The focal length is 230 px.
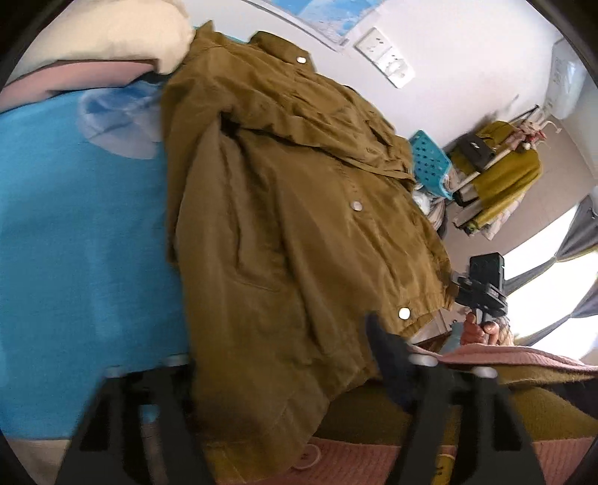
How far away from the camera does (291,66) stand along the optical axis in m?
0.26

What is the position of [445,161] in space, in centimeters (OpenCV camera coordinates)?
(60.8, -38.5, 74.8)

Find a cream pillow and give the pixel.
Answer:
[108, 33]

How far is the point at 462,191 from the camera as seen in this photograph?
99.9 centimetres

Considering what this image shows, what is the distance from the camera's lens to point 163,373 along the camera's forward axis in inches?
2.47

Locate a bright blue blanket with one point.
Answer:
(82, 231)

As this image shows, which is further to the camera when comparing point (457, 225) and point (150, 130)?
point (457, 225)

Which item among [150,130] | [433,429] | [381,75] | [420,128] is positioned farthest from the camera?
[420,128]

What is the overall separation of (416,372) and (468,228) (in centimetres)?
130.4

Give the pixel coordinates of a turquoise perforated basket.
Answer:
(429,164)

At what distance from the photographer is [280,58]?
26.4cm

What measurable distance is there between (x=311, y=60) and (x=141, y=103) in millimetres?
321

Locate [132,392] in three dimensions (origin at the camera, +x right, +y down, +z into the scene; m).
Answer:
(-0.053, 0.045, 0.049)

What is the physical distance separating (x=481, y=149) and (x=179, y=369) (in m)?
1.39

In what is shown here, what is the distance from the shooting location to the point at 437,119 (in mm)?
743

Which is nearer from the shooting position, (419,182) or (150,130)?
(150,130)

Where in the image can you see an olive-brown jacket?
[299, 223]

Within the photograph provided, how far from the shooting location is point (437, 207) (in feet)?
3.48

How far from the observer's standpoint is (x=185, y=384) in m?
0.07

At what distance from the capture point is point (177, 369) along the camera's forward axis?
6.8cm

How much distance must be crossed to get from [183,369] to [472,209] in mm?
1339
